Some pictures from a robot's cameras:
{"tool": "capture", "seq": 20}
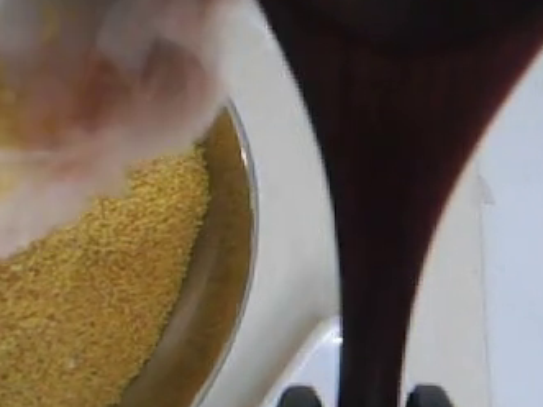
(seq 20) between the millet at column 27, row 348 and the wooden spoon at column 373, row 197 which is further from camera millet
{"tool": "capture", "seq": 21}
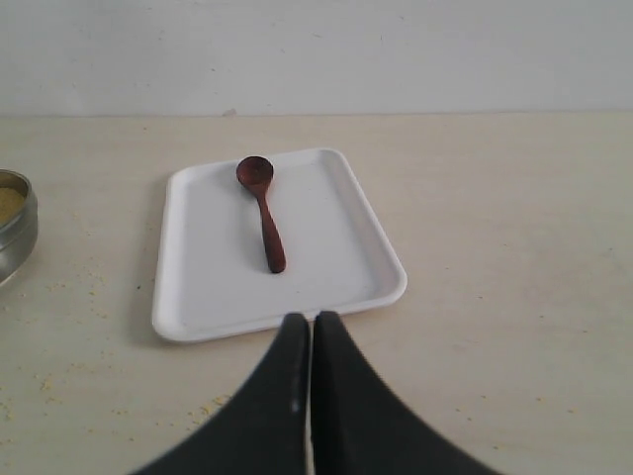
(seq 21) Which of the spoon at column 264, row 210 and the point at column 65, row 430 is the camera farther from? spoon at column 264, row 210
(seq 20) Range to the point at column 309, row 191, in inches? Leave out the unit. 15.4
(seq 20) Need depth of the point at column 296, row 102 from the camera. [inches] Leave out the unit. 14.6
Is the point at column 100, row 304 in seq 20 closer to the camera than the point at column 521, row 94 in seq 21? yes
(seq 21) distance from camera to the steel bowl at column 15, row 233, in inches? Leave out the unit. 15.1
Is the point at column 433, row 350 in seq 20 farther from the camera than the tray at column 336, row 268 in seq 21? yes
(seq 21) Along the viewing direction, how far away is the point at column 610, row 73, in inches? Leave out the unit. 23.4
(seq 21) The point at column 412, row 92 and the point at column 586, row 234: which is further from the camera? point at column 412, row 92
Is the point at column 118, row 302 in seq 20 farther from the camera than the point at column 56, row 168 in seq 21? no
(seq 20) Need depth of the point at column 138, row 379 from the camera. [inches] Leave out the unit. 10.3
